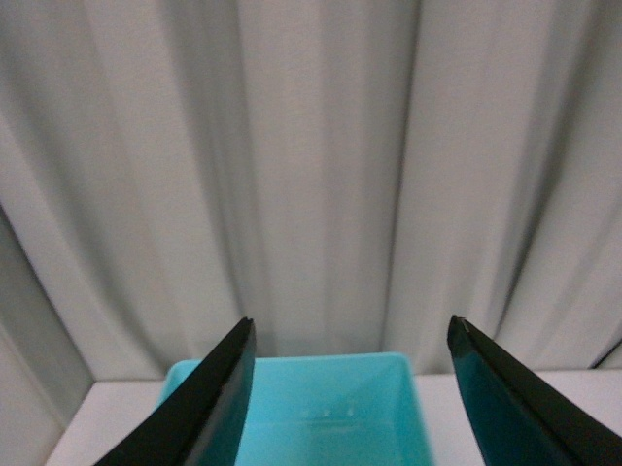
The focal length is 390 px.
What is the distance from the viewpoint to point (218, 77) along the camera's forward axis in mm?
293

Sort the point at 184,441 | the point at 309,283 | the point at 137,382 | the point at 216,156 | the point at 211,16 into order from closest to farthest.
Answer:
the point at 184,441
the point at 211,16
the point at 216,156
the point at 309,283
the point at 137,382

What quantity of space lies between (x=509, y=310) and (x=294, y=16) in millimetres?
363

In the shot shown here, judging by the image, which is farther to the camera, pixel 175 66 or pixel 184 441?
pixel 175 66

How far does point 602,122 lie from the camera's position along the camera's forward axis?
289 millimetres

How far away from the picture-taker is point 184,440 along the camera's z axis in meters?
0.06

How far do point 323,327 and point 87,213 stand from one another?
0.27 meters

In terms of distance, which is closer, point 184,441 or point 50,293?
point 184,441

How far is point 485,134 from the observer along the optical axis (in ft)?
0.98

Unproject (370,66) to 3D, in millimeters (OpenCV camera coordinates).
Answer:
(44, -126, 283)

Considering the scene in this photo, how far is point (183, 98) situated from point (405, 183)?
0.19 m

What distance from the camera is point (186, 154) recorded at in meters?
0.30

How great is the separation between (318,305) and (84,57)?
0.30 meters

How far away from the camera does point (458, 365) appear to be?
0.09 m

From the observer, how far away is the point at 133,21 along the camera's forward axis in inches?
10.20

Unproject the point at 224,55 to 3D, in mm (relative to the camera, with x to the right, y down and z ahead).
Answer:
(-64, -136, 286)

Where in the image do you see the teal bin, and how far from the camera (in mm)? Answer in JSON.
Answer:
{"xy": [321, 404], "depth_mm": 426}

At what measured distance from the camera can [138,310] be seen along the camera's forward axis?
1.428 feet
